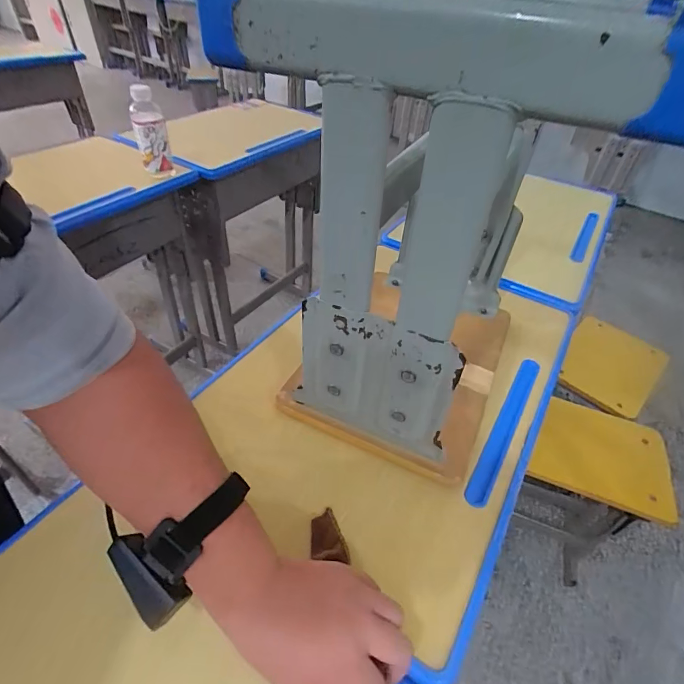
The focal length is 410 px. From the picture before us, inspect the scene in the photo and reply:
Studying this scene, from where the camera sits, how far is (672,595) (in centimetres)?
104.0

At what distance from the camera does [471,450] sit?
1.505 ft

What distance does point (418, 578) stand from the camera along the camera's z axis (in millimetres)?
384

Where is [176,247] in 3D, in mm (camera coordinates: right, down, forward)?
(-472, -268, 1165)

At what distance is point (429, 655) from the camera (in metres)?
0.345

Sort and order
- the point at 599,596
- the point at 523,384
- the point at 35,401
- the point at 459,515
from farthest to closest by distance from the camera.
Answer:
the point at 599,596
the point at 523,384
the point at 459,515
the point at 35,401

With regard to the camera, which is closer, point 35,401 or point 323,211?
point 35,401

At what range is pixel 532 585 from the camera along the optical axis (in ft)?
3.395

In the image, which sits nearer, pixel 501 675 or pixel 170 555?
pixel 170 555

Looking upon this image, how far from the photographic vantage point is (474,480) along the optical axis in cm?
44.7

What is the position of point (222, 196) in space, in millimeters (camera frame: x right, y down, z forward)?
(-320, -389, 1096)

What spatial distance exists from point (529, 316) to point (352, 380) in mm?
396

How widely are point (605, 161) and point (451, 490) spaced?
1.671m

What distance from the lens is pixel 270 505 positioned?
1.386ft

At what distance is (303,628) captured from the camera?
280 millimetres

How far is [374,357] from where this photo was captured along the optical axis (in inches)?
15.24

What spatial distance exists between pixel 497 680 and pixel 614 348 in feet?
2.782

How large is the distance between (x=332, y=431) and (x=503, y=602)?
84.8 centimetres

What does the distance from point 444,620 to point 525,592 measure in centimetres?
84.6

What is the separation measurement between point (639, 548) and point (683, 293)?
4.100 feet

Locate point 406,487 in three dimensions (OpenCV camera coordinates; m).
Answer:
(0.068, 0.155, 0.435)

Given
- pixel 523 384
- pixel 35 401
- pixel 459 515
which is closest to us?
pixel 35 401
